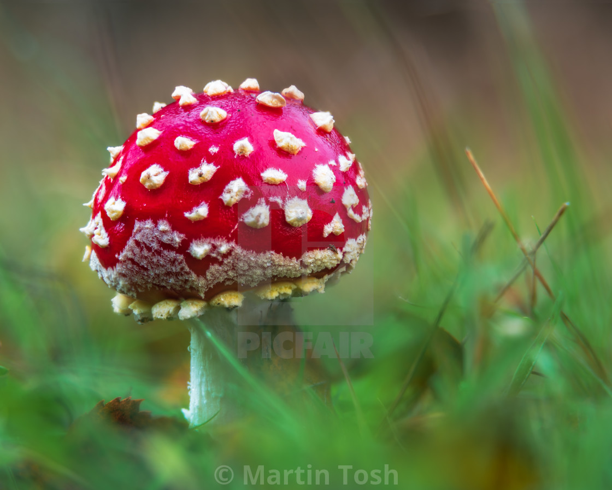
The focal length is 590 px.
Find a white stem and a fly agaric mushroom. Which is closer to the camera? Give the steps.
White stem: pixel (217, 368), depth ≈ 17.3 cm
Fly agaric mushroom: pixel (225, 213), depth ≈ 14.2 cm
Compare the depths: 14.2 < 17.3
Answer: fly agaric mushroom
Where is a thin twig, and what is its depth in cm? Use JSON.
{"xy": [540, 279], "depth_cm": 14.9}
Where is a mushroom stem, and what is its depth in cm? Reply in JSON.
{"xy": [245, 361], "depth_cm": 16.9}
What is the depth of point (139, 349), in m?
0.223
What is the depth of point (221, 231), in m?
0.141
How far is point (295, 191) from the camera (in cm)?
14.6
